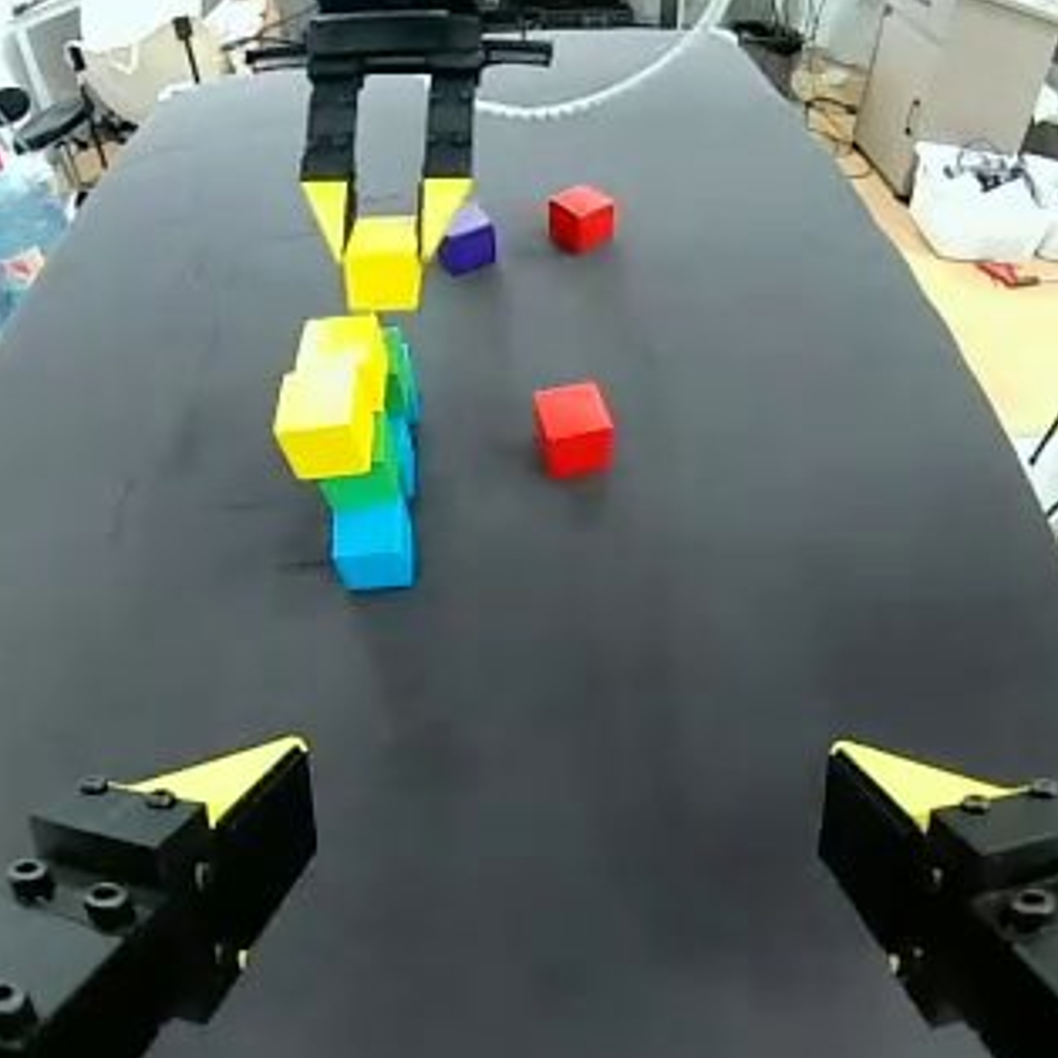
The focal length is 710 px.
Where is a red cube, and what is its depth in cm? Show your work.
Location: (574, 419)
Edges: (568, 385), (583, 474)
Span in the image = √((583 - 568)² + (474 - 385)²) = 90 px
Real span ≈ 4.3 cm
Distance from the camera = focal length × real span / span in the image = 710 × 4.3 / 90 = 33.9 cm
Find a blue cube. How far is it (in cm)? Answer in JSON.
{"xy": [372, 537], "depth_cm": 28.7}
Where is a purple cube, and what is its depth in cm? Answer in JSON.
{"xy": [470, 244], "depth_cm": 41.8}
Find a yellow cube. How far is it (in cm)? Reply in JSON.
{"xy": [385, 244], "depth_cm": 28.0}
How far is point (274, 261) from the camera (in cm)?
44.8
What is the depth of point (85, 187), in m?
1.911
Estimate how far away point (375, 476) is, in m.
0.283
